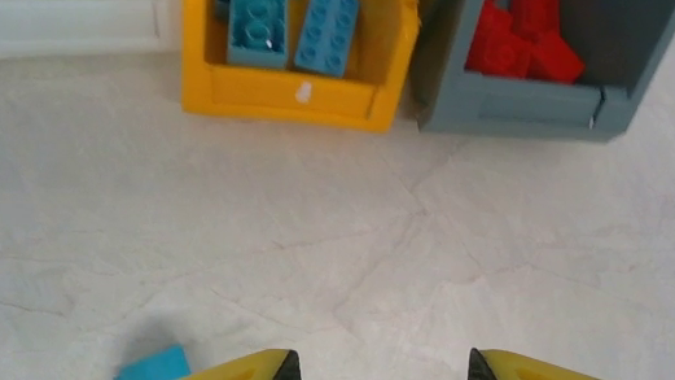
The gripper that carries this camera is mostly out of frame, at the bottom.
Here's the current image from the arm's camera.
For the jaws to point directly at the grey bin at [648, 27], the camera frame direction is up.
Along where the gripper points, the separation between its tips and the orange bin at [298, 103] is 21.1 centimetres.
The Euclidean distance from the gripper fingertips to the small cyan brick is 18.3 centimetres.
